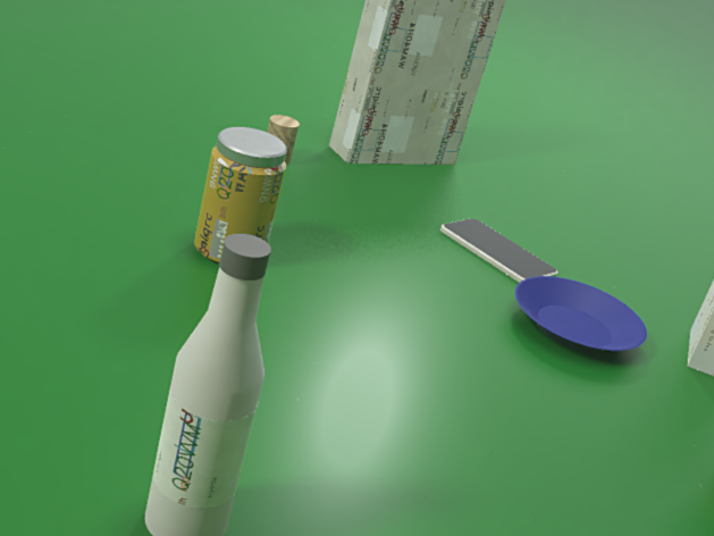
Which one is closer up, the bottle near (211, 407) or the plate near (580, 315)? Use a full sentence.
Looking at the bottle near (211, 407) and the plate near (580, 315), what sits nearer the lens is the bottle.
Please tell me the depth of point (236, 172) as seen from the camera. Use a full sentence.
The camera sees point (236, 172) at a depth of 106 centimeters.
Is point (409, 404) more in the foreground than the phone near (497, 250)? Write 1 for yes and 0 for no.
1
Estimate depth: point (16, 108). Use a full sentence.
The depth at point (16, 108) is 134 centimeters.
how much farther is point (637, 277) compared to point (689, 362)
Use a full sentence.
Measured from the camera, point (637, 277) sits behind point (689, 362) by 18 centimeters.
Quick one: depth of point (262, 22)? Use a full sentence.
The estimated depth of point (262, 22) from the camera is 197 centimeters.
